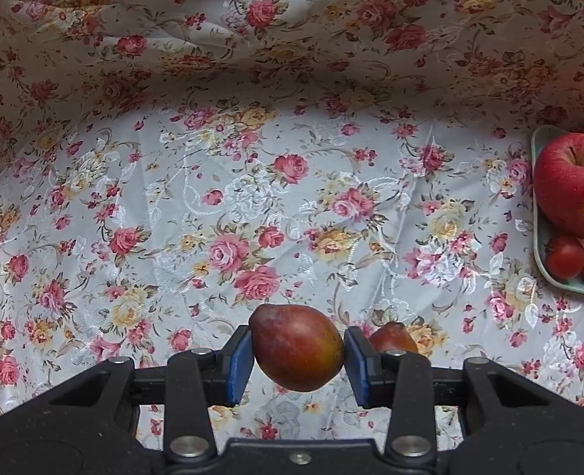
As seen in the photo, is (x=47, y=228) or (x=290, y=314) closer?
(x=290, y=314)

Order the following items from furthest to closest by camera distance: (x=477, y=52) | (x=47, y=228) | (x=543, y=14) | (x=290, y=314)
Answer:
(x=47, y=228) > (x=477, y=52) > (x=543, y=14) > (x=290, y=314)

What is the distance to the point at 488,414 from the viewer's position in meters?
0.07

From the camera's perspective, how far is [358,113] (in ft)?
0.93

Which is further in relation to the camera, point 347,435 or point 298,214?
point 298,214

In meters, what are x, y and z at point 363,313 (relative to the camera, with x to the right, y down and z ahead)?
(0.046, 0.049, 0.236)

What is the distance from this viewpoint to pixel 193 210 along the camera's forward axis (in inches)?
10.45

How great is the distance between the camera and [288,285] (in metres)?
0.24

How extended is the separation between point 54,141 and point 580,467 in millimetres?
402

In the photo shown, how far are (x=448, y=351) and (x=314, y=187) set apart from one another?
14.6 centimetres

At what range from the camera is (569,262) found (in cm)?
21.5

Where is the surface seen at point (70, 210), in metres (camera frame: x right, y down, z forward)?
(-0.182, -0.023, 0.272)

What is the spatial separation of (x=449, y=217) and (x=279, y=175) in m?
0.13

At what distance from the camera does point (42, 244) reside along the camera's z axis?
10.41 inches

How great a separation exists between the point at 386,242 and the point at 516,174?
0.13 metres

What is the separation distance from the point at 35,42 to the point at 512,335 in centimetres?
44.0

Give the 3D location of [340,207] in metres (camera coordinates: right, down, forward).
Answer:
(0.033, -0.021, 0.260)

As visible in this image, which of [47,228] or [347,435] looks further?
[47,228]

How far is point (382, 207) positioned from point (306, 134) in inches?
3.14

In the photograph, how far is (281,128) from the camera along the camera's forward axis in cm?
28.2

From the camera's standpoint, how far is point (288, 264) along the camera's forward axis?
24.9 cm

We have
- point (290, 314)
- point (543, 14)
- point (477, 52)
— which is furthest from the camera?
point (477, 52)

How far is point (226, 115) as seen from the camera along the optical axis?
28.9 cm
